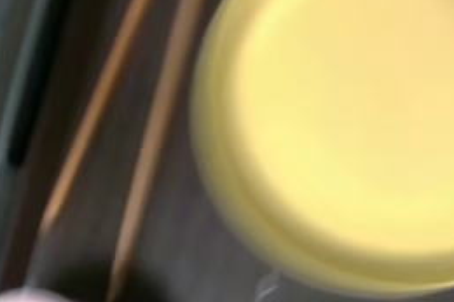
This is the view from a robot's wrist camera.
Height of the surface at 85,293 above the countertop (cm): 0.0
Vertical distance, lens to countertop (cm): 27.4
